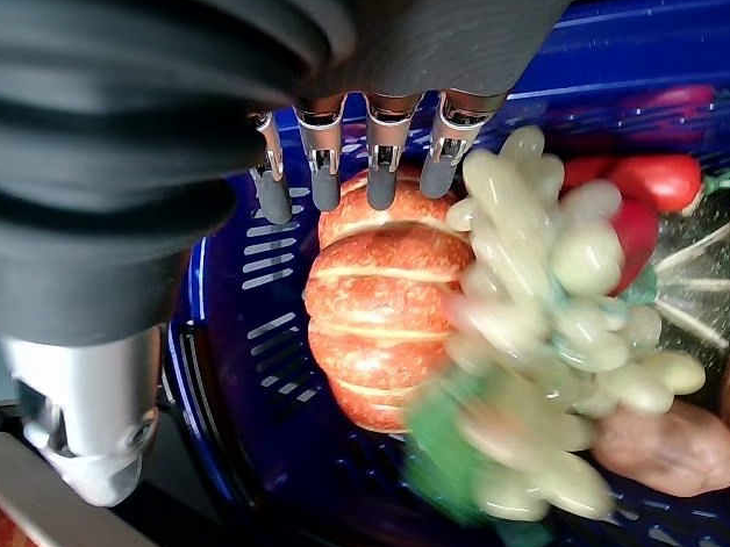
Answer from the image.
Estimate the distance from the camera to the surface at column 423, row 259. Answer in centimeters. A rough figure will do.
25 cm

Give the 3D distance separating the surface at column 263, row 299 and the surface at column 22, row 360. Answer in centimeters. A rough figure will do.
26 cm

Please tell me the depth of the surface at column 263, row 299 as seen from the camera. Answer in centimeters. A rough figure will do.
32 cm

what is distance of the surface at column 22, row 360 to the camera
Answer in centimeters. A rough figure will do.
6 cm

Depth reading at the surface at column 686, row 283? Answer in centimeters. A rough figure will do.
30 cm

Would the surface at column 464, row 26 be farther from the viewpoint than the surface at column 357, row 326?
No

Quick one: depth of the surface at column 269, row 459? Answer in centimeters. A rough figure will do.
30 cm

